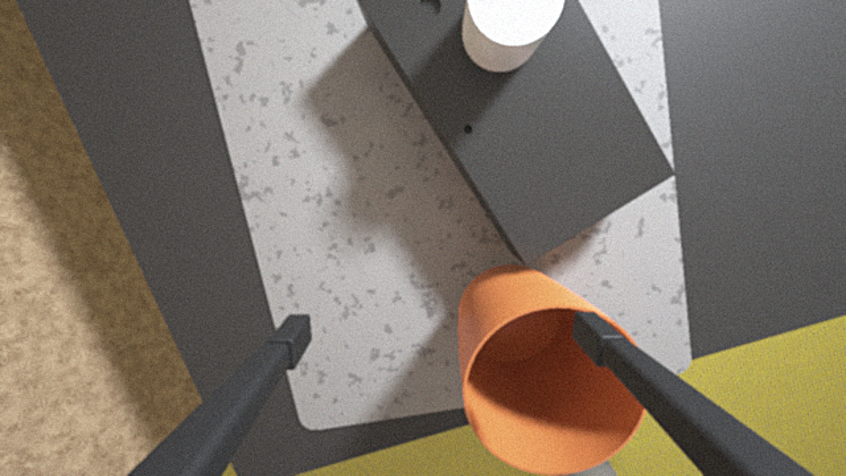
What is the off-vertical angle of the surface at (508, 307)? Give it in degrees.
About 1°.
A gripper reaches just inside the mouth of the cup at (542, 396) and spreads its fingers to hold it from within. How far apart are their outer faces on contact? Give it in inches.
About 3.5 in.
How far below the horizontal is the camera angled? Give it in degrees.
About 81°.
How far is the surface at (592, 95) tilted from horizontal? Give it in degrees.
About 0°.
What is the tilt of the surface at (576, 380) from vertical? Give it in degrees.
About 2°.
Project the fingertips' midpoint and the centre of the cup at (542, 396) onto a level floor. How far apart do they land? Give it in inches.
About 2.9 in.
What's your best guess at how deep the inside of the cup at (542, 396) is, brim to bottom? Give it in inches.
About 4.2 in.
